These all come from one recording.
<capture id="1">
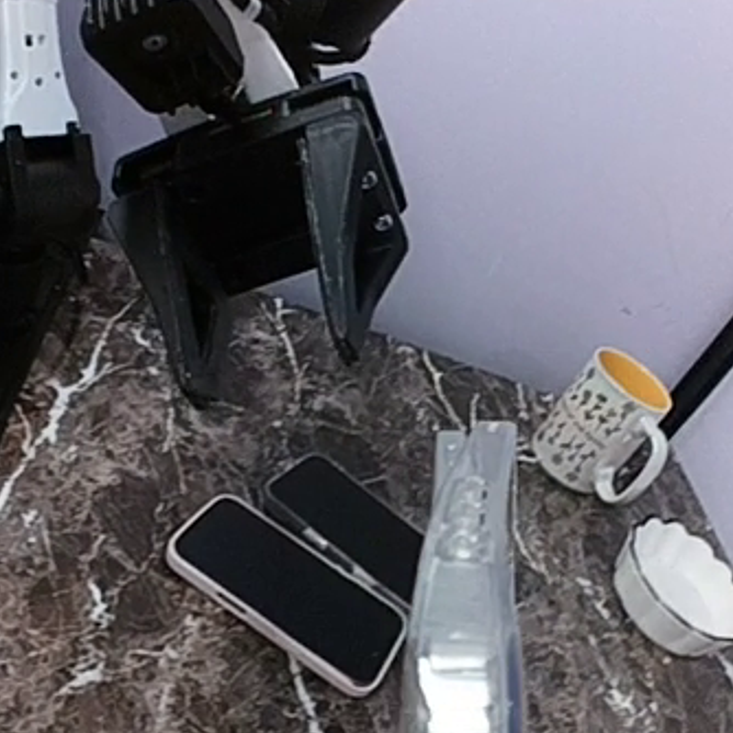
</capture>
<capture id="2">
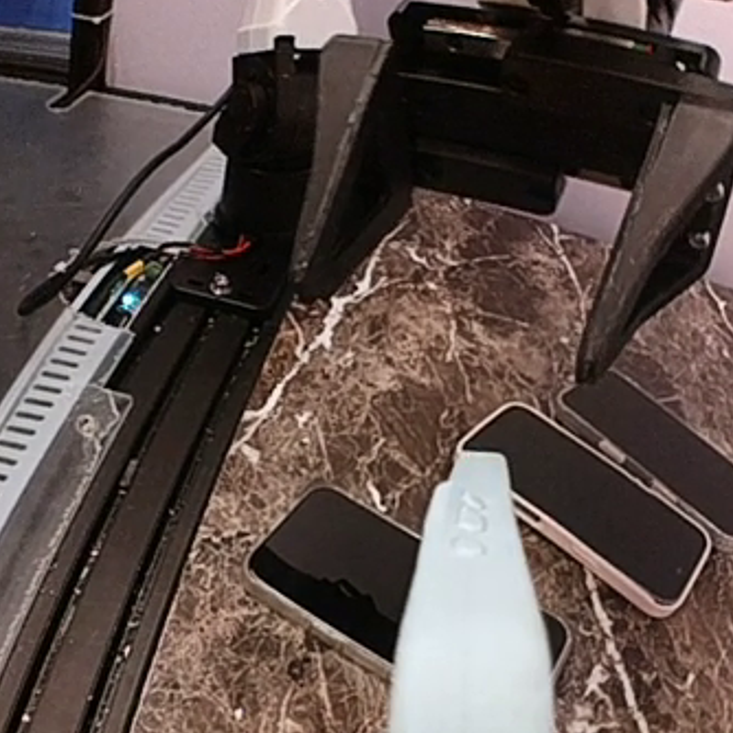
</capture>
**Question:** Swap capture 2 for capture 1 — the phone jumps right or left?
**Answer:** left

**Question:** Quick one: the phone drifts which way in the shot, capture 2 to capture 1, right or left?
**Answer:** left

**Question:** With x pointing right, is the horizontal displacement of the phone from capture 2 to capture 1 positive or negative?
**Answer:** negative

